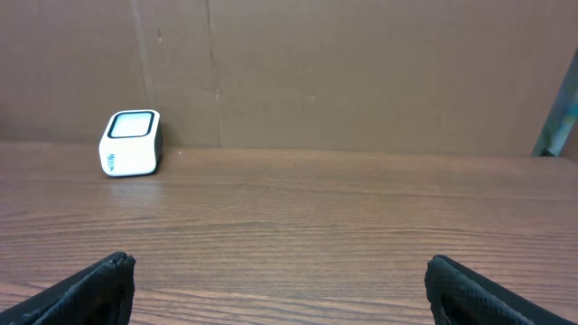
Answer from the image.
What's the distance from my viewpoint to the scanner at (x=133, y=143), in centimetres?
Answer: It's about 50.0 cm away.
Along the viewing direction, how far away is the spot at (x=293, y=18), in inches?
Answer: About 20.9 in.
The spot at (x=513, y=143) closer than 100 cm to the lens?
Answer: yes
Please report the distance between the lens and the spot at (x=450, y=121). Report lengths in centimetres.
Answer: That's 59.3 cm.
